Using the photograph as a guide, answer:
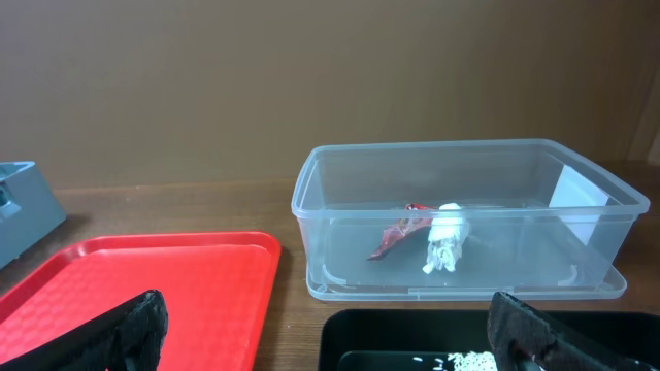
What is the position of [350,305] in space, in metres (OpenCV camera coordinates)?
(0.024, 0.122, 0.338)

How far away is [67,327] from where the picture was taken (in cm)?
33.7

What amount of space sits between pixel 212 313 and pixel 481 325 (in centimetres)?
25.1

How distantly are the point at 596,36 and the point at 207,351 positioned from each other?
0.676 m

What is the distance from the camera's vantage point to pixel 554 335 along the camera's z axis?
0.225 feet

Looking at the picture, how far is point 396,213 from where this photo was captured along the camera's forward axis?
0.978 ft

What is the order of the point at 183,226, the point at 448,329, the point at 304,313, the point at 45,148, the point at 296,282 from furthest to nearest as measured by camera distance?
1. the point at 45,148
2. the point at 183,226
3. the point at 296,282
4. the point at 304,313
5. the point at 448,329

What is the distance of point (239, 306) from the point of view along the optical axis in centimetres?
34.5

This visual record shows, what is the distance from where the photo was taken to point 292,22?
1.708 ft

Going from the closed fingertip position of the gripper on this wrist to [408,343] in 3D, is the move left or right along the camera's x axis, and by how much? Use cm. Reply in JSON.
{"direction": "right", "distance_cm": 6.9}

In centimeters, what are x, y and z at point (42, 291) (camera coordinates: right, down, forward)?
(-33.5, 12.6, 39.1)

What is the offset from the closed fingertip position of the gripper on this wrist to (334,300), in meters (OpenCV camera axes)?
(0.008, 0.085, 0.251)

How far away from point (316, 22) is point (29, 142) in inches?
23.07

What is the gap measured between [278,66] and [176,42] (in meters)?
0.169

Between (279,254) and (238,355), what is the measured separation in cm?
13.1

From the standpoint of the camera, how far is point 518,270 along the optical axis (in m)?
0.332

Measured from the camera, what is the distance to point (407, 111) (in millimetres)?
576

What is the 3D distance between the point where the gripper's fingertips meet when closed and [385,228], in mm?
221

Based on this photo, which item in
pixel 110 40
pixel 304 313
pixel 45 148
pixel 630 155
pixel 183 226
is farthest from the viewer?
pixel 45 148

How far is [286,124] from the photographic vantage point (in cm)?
59.5

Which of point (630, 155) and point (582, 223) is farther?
point (630, 155)

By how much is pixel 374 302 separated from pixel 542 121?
18.12 inches

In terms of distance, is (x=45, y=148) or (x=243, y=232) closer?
(x=243, y=232)

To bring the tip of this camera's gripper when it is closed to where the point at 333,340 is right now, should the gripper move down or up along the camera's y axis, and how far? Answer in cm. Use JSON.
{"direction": "down", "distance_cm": 9.2}

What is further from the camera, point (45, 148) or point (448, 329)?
point (45, 148)

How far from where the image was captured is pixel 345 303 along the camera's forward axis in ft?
1.118

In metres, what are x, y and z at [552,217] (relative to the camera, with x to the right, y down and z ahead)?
(0.198, 0.029, 0.291)
